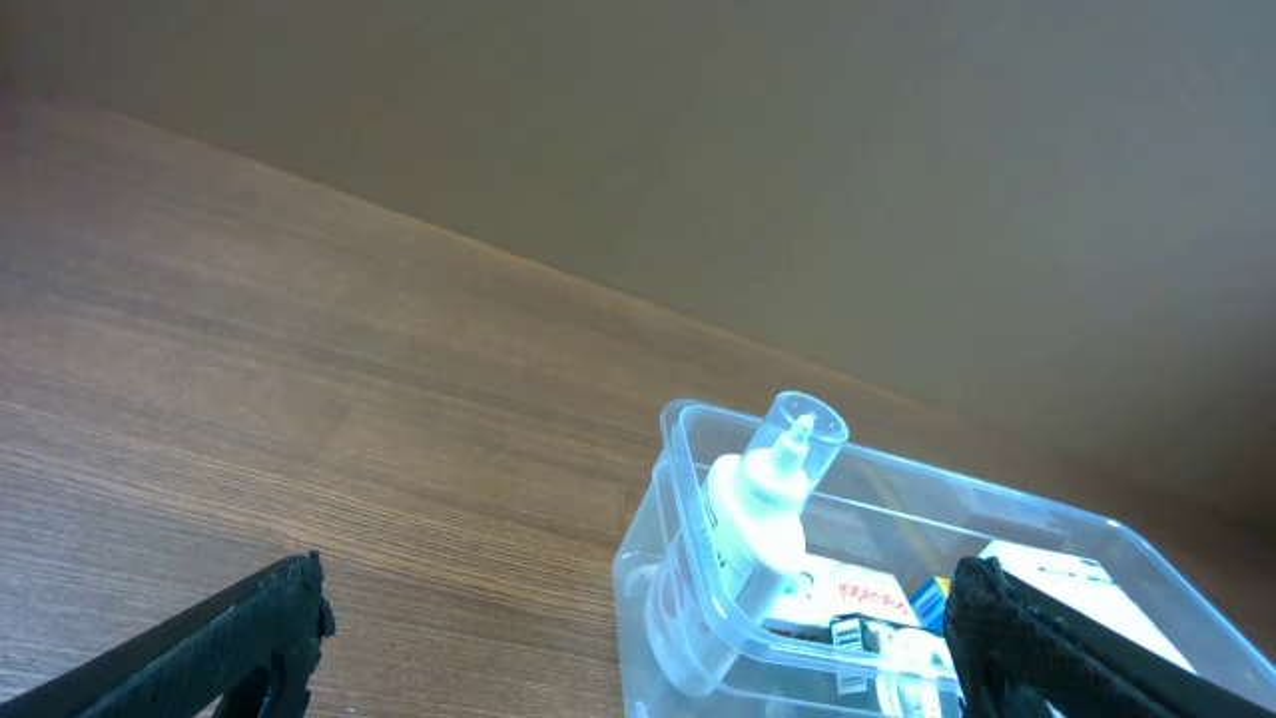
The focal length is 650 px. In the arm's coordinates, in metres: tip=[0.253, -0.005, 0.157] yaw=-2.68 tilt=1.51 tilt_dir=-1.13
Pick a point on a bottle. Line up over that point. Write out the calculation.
Bottle: at (768, 507)
Where the gripper would land: below the image
Error right in the image ≈ 0.081 m
Error up in the image ≈ 0.117 m
Image right, in the arm's axes = (cos(yaw), sin(yaw)) = (cos(-2.68), sin(-2.68)) = (-0.895, -0.445)
Image up, in the arm's axes = (-sin(yaw), cos(yaw)) = (0.445, -0.895)
Move = error right · image right + error up · image up = 0.081 · (-0.895, -0.445) + 0.117 · (0.445, -0.895) = (-0.020, -0.141) m
Target = tip + move = (0.253, -0.005) + (-0.020, -0.141) = (0.233, -0.146) m
Length of the move = √((-0.020)² + (-0.141)²) = 0.142 m
Lined up before the move (within 0.02 m)? 0.142 ≥ 0.02, so no
